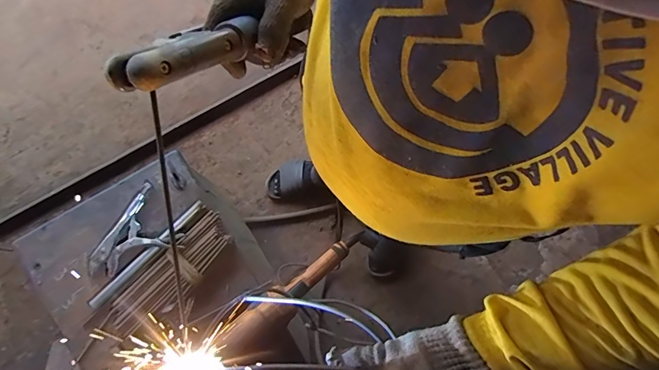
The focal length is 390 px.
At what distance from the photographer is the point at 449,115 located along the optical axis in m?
0.219

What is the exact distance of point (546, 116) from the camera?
19.0cm

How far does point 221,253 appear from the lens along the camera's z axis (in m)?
0.683

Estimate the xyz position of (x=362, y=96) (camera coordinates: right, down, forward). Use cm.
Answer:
(2.0, -5.3, 23.5)

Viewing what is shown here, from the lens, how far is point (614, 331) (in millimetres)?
271

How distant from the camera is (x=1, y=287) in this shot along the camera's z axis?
113.8 centimetres

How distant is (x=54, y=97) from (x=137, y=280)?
38.95 inches

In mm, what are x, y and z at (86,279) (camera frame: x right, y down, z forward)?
(-415, 162, 673)

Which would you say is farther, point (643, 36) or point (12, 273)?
point (12, 273)

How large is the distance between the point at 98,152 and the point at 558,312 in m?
1.312

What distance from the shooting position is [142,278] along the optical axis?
67.3 cm

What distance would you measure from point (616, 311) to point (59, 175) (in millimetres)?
1409

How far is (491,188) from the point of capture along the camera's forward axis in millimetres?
237

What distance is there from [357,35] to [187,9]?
1422mm

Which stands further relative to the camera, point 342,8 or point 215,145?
point 215,145

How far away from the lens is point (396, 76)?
21.6 cm

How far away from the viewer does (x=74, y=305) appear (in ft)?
2.194

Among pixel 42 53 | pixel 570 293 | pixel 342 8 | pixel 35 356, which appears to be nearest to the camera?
pixel 342 8

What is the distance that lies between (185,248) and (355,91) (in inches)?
21.16

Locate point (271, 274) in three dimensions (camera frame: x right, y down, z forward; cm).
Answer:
(-17.5, 26.9, 117.8)

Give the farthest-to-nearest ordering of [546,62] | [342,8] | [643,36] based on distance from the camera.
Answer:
1. [342,8]
2. [546,62]
3. [643,36]

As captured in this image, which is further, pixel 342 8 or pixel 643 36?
pixel 342 8

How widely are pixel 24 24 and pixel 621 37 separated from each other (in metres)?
1.847
